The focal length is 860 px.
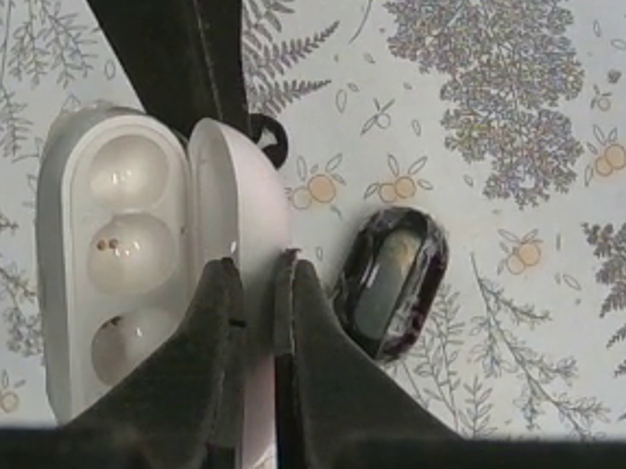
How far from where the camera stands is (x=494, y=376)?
14.75 inches

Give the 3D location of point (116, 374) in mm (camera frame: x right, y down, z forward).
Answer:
(-35, 25, 154)

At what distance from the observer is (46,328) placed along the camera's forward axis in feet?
0.504

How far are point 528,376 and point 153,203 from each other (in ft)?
0.855

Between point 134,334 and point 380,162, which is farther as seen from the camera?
point 380,162

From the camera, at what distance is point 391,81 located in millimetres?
387

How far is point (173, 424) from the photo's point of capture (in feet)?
0.265

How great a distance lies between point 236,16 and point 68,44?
25.8 centimetres

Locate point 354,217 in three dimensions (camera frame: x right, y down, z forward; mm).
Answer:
(18, -8, 379)

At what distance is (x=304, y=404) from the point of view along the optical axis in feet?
0.283

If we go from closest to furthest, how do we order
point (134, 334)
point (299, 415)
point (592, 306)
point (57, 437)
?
1. point (57, 437)
2. point (299, 415)
3. point (134, 334)
4. point (592, 306)

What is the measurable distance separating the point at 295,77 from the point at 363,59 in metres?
0.032

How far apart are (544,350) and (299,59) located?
0.545ft

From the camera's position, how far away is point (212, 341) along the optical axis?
105 millimetres

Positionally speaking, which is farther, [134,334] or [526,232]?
[526,232]

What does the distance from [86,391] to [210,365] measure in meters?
0.062

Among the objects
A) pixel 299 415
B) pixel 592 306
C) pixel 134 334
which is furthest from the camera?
pixel 592 306

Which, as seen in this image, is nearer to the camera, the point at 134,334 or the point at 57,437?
the point at 57,437

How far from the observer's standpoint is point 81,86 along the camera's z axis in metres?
0.380

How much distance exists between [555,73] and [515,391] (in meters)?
0.143

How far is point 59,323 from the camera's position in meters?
0.149

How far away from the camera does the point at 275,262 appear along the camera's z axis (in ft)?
0.471

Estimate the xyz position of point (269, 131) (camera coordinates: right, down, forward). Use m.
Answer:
(-0.020, -0.046, 0.380)
